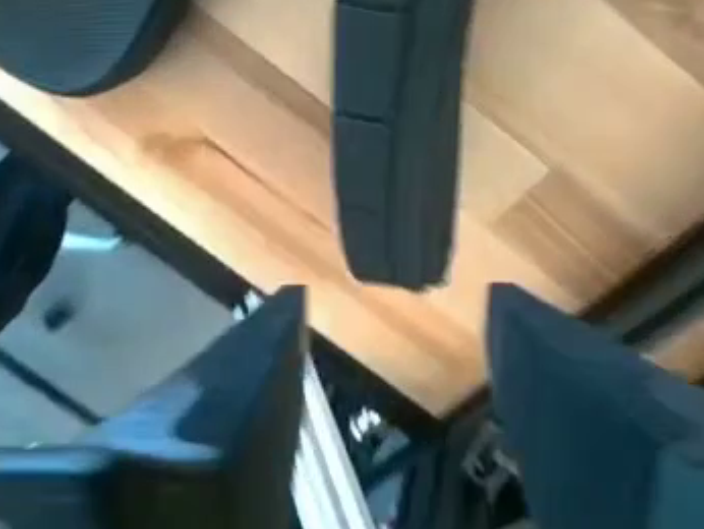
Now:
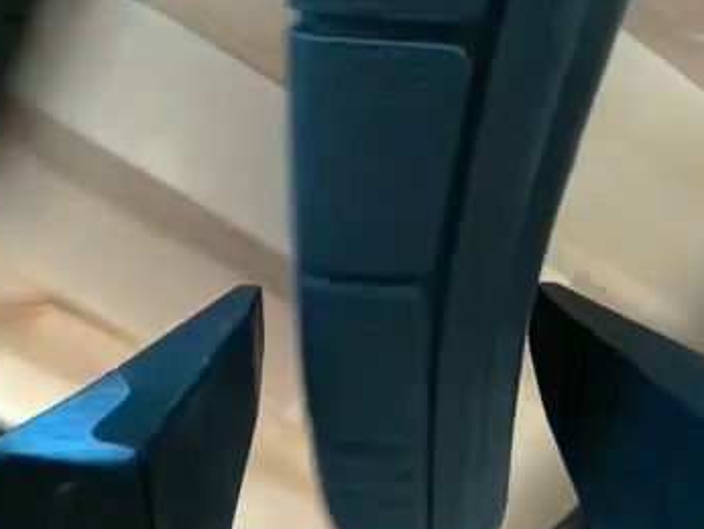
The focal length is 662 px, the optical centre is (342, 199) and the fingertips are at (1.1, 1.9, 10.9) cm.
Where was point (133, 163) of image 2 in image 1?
[263, 56]
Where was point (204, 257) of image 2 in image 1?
[302, 121]
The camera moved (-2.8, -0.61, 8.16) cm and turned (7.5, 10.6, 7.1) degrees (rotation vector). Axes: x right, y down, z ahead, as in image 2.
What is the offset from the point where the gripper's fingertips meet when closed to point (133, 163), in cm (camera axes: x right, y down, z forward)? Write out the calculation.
Match in image 1: (263, 56)
Lens distortion: small
Without the rotation = (263, 56) rotated by (-7.5, -10.6, -7.1) degrees = (125, 159)
Parallax in x = 125 - 133 = -8 px, too small to triangulate
Depth by eye ≈ 15.6 cm
Right of the camera = (x - centre x) * depth / focal length = (133 - 342) * 15.6 / 662 = -4.9 cm
Down from the camera = (y - centre y) * depth / focal length = (163 - 199) * 15.6 / 662 = -0.8 cm
From the fingertips = (right, down, depth) - fingertips = (-4.9, -0.8, 15.6) - (1.1, 1.9, 10.9) = (-6.0, -2.7, 4.7) cm
Between the fingers? no
